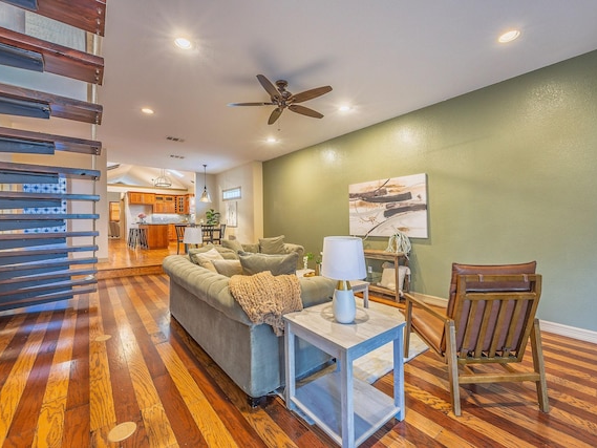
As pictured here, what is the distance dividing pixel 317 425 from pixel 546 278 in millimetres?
2921

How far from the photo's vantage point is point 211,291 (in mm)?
1920

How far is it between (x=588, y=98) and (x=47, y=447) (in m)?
4.95

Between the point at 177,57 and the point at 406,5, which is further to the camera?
the point at 177,57

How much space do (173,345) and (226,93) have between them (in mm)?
2921

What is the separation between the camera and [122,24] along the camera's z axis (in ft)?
6.89

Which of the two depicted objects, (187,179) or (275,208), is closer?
(275,208)

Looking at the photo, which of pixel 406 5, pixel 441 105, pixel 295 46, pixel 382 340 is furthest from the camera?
pixel 441 105

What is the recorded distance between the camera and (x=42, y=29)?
245cm

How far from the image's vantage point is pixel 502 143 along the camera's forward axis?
10.3ft

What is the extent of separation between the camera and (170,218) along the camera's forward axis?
1005cm

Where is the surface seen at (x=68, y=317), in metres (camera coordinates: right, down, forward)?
(-2.92, 1.18, 3.25)

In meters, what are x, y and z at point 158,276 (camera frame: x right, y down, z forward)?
(-3.03, 1.13, 5.59)

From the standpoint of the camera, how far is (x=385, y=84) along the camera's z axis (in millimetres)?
3144

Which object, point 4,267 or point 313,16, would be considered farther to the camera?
point 4,267

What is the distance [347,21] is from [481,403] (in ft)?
9.73

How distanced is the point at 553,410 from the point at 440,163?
2797 mm

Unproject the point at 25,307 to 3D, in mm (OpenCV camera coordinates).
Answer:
(-3820, 1170, 3556)

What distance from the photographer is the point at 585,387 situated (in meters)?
1.94

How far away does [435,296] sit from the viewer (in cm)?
372

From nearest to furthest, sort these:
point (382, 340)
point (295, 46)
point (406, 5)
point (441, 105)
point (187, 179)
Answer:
point (382, 340) < point (406, 5) < point (295, 46) < point (441, 105) < point (187, 179)

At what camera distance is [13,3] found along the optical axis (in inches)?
45.6

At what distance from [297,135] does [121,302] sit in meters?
3.99
